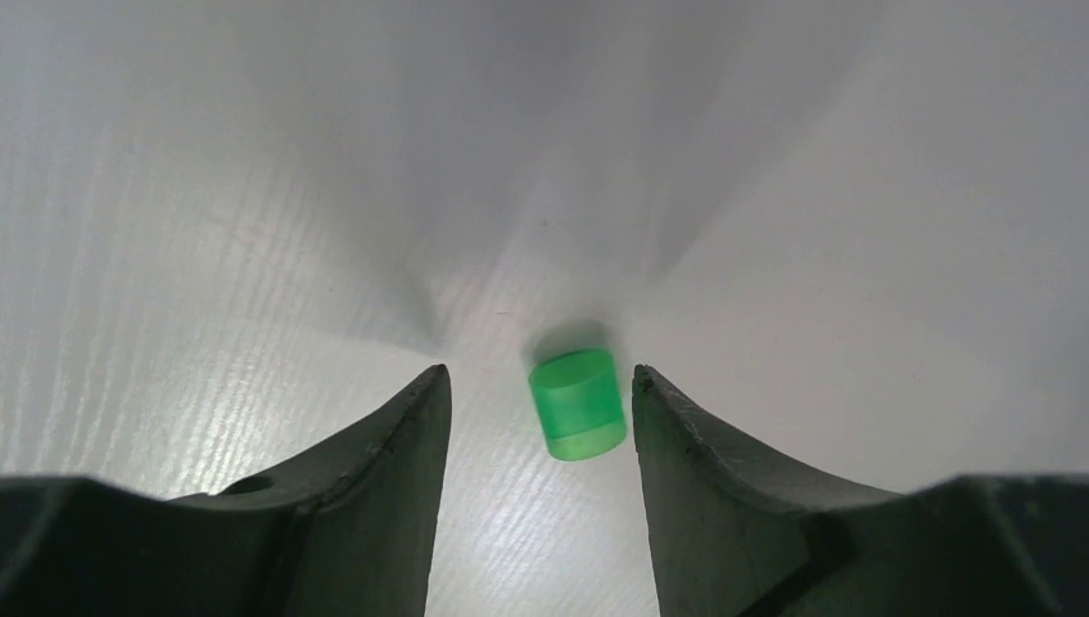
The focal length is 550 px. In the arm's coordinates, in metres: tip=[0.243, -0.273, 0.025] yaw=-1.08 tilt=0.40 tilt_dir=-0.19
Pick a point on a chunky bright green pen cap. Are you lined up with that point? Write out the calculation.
Chunky bright green pen cap: at (573, 382)
Going straight down, the gripper lands at: (527, 341)
Offset right in the picture ≈ 0.011 m
Offset up in the picture ≈ -0.007 m
Picture right, in the arm's axes = (cos(yaw), sin(yaw)) = (cos(-1.08), sin(-1.08)) = (0.471, -0.882)
Picture up, in the arm's axes = (-sin(yaw), cos(yaw)) = (0.882, 0.471)
Move = offset right · picture right + offset up · picture up = 0.011 · (0.471, -0.882) + (-0.007) · (0.882, 0.471) = (-0.001, -0.013) m
Target = tip + move = (0.243, -0.273) + (-0.001, -0.013) = (0.242, -0.286) m
Distance to move = √((-0.001)² + (-0.013)²) = 0.013 m
Lined up (within 0.02 m)? 0.013 < 0.02, so yes
